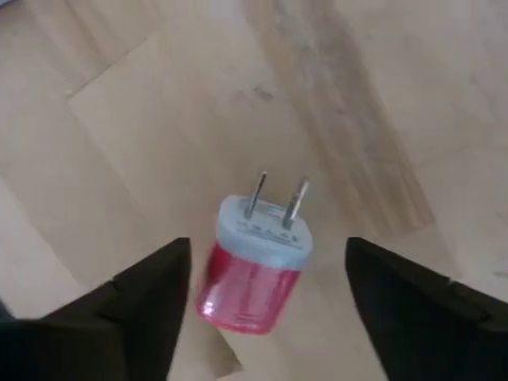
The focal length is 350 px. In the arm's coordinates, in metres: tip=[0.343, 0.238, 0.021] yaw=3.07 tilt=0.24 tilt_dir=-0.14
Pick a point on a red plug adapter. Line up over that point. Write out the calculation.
Red plug adapter: pixel (253, 277)
Where the gripper would land: (268, 252)
Gap right in the picture ≈ -0.002 m
Gap up in the picture ≈ 0.001 m
Picture right, in the arm's axes = (cos(yaw), sin(yaw)) = (cos(3.07), sin(3.07)) = (-0.997, 0.072)
Picture up, in the arm's axes = (-sin(yaw), cos(yaw)) = (-0.072, -0.997)
Move = gap right × picture right + gap up × picture up = -0.002 × (-0.997, 0.072) + 0.001 × (-0.072, -0.997) = (0.002, -0.001) m
Target = tip + move = (0.343, 0.238) + (0.002, -0.001) = (0.345, 0.237) m
Distance to move = √(0.002² + (-0.001)²) = 0.002 m
Lined up before moving (within 0.02 m)? 0.002 < 0.02, so yes
